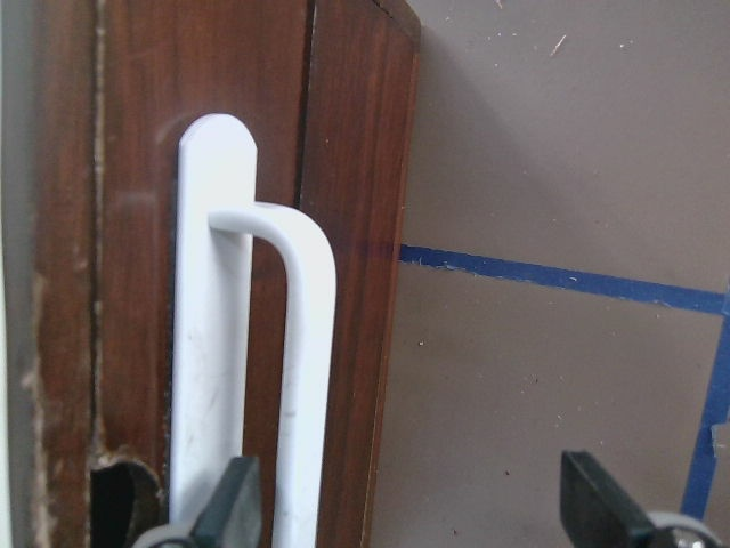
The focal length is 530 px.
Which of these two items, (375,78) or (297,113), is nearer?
(297,113)

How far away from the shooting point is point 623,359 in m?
0.25

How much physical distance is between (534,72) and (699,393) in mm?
166

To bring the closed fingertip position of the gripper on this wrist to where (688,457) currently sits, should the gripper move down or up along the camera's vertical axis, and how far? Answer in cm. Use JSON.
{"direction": "down", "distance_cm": 2.6}

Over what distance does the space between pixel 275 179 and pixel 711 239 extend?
0.19 metres

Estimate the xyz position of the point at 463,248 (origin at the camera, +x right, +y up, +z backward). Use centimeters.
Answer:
(5.0, 1.4, -27.5)

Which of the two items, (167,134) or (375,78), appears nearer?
(167,134)

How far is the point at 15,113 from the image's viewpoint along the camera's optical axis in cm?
9.1

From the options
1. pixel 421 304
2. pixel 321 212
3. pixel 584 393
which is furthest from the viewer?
pixel 421 304

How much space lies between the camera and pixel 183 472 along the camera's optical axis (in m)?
0.14

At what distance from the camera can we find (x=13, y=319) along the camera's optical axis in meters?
0.10

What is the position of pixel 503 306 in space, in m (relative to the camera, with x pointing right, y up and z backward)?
(0.070, -0.015, -0.270)

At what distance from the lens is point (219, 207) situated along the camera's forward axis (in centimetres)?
13.2

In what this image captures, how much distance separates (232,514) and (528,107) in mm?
219

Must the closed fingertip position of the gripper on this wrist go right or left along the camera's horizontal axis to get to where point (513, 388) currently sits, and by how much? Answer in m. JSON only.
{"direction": "right", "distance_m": 0.063}

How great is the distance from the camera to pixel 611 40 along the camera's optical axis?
0.24 meters

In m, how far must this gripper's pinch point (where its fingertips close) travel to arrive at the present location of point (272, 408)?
0.05

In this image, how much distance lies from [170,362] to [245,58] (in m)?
0.08

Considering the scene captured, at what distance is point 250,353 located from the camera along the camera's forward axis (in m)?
0.17

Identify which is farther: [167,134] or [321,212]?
[321,212]

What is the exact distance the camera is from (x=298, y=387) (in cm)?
12.9

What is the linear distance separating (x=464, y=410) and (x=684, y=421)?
103 millimetres

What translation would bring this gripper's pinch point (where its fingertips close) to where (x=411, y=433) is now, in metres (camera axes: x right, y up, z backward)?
(0.013, -0.030, -0.137)

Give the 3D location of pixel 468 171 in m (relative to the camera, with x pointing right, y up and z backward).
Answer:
(0.052, 0.053, -0.269)

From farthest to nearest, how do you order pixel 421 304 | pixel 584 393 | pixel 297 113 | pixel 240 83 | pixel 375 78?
pixel 421 304 → pixel 584 393 → pixel 375 78 → pixel 297 113 → pixel 240 83

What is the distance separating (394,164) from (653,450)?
183 mm

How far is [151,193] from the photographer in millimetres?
119
